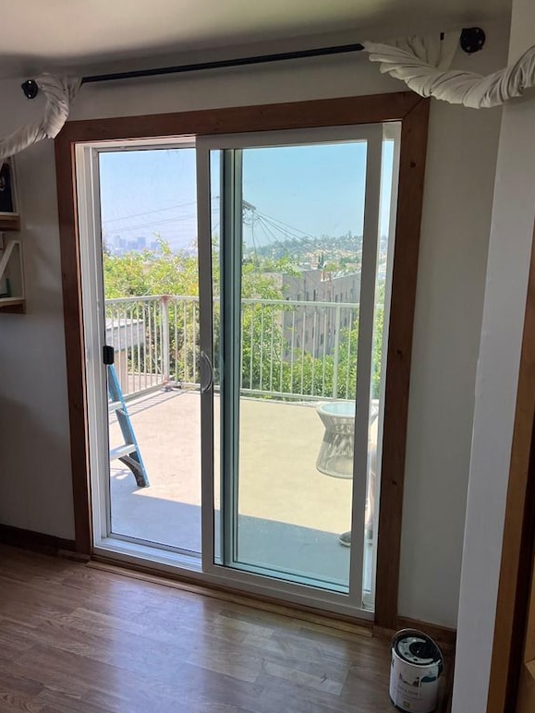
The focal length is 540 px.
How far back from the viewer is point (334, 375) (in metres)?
2.35

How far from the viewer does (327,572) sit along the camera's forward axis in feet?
8.09

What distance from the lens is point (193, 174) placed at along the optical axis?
2.89 m

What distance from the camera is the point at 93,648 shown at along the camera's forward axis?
2161 millimetres

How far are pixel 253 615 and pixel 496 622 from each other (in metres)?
1.19

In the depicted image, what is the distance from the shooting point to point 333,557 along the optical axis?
2.46 meters

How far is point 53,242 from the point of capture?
2614 mm

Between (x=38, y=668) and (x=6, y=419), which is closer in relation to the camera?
(x=38, y=668)

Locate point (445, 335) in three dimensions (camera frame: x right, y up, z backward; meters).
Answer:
(0.67, 0.08, -2.07)

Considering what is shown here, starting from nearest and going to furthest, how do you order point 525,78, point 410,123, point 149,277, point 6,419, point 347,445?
point 525,78
point 410,123
point 347,445
point 6,419
point 149,277

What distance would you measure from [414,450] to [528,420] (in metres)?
0.79

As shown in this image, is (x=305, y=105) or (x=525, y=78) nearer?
(x=525, y=78)

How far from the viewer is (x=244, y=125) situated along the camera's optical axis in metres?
2.20

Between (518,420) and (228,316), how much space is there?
136 cm

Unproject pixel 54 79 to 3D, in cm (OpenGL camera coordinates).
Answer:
(-91, 118, -234)

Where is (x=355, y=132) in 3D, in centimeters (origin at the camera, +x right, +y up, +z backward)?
(33, 86, -210)

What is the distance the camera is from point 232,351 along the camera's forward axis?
2468 mm

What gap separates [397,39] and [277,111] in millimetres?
491

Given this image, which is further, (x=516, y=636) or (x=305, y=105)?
(x=305, y=105)

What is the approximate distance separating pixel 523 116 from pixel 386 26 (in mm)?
803

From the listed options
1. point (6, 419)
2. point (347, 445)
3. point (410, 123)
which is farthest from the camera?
point (6, 419)

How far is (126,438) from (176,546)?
36.2 inches

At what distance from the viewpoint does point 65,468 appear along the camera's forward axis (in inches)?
110
